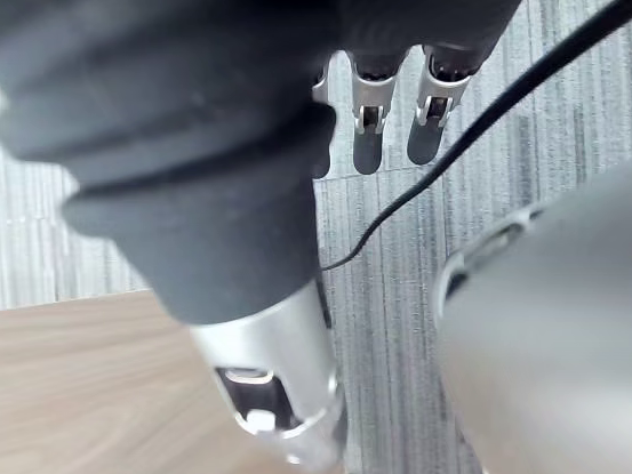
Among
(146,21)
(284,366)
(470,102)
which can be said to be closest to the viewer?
(146,21)

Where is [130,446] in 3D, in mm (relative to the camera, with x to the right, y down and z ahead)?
(-185, 210, 343)

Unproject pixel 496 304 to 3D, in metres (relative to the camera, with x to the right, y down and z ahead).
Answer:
(0.062, 0.023, 0.117)

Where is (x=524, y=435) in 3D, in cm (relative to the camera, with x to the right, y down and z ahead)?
(6.5, 6.2, 10.4)

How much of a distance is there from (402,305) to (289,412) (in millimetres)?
595

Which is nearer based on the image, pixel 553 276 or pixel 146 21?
pixel 146 21

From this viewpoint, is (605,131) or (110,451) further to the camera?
(605,131)

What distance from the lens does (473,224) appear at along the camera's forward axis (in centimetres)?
57.9

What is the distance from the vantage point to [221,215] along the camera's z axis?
52 millimetres

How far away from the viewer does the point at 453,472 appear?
0.583 m

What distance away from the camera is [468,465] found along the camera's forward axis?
0.571 m

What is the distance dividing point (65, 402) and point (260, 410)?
332 mm

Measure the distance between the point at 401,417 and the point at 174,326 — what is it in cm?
45.8

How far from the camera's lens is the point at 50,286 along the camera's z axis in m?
1.184

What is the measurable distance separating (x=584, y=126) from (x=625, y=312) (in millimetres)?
560

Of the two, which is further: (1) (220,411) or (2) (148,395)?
(1) (220,411)

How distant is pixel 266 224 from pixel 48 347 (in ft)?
1.135

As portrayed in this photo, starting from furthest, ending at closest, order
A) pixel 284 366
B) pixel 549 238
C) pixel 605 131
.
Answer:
pixel 605 131, pixel 549 238, pixel 284 366

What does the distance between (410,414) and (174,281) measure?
26.72 inches

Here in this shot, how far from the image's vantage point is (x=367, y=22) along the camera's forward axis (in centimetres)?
6.5

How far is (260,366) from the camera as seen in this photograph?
2.44 inches

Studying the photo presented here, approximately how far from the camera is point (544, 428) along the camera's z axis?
9.7 cm

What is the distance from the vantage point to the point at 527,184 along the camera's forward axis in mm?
544
